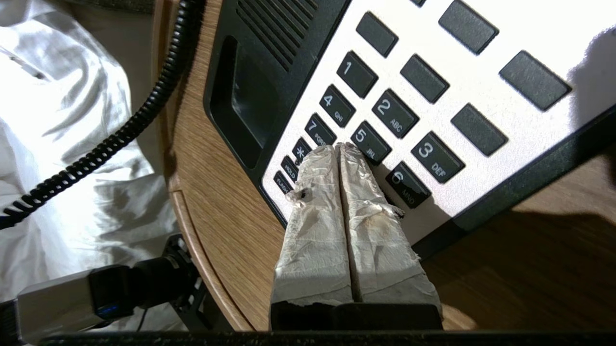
Who's closer to the camera, the surface at column 73, row 157 or the surface at column 367, row 327?
Answer: the surface at column 367, row 327
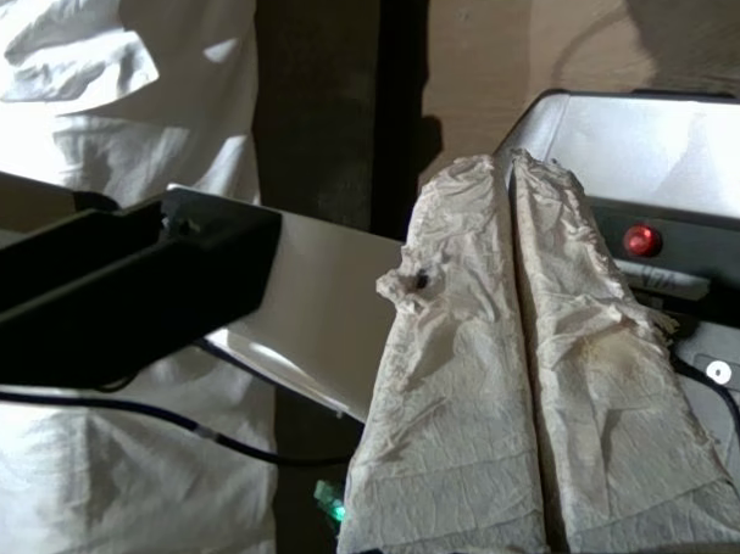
Who's closer to the camera, the surface at column 706, row 67 or the surface at column 484, row 98?
Answer: the surface at column 706, row 67
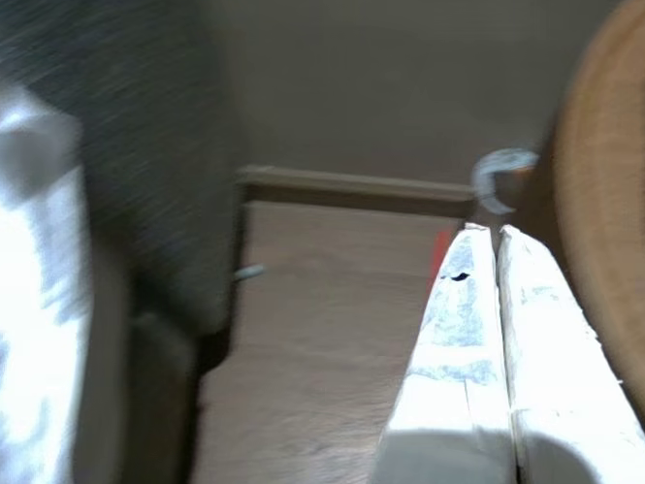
Who's closer to the camera, the surface at column 292, row 318 or the surface at column 592, row 199?
Answer: the surface at column 592, row 199
